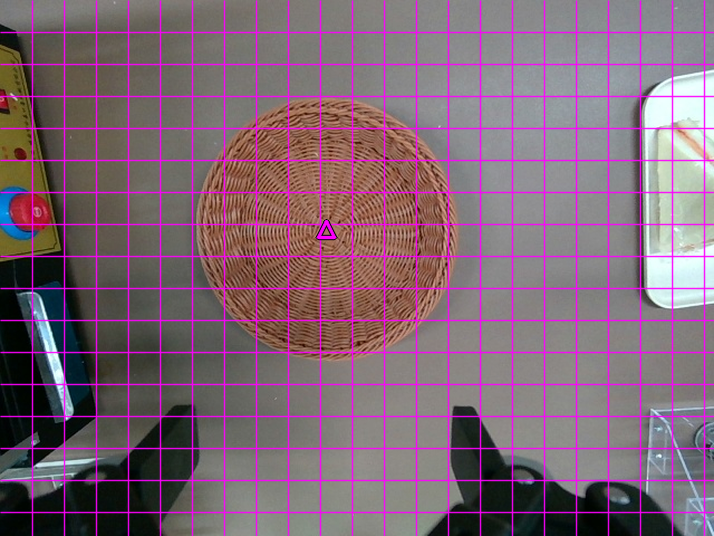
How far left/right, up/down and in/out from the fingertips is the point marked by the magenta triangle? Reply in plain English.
That's 1.0 in left, 1.8 in up and 14.5 in forward.
